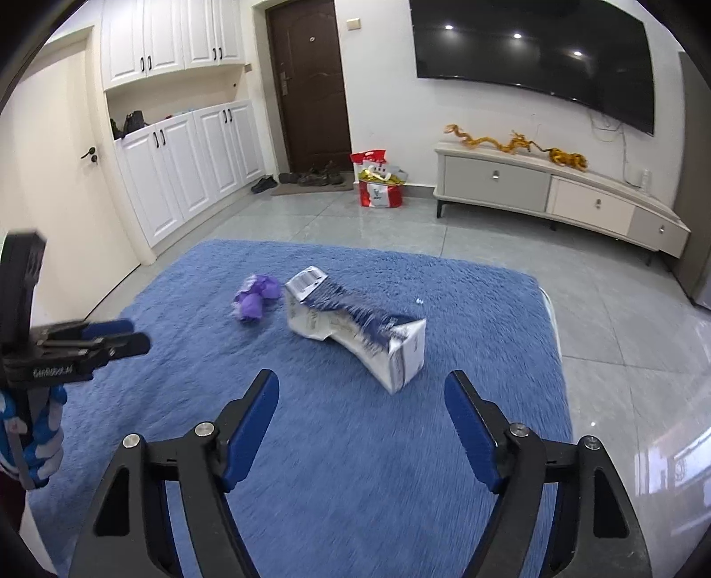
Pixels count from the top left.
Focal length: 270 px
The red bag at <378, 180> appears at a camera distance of 1528 millimeters.
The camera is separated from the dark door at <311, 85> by 1908 millimeters.
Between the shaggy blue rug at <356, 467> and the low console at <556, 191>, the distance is 1553 millimeters.
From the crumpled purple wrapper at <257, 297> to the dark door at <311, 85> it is 2612 millimeters.
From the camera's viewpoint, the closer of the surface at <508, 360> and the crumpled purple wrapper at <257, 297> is the surface at <508, 360>.
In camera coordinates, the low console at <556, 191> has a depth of 1087 millimeters.
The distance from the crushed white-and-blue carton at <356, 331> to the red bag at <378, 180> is 1527 millimeters.
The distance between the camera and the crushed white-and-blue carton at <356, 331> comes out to 206 millimeters.
